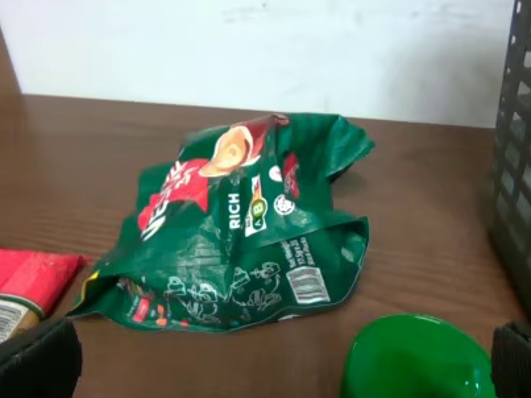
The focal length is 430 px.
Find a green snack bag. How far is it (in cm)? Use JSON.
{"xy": [236, 256], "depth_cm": 27.2}
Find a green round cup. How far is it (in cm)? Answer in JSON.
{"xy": [418, 384], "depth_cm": 18.0}
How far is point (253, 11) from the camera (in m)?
0.562
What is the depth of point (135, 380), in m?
0.270
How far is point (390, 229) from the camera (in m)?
0.400
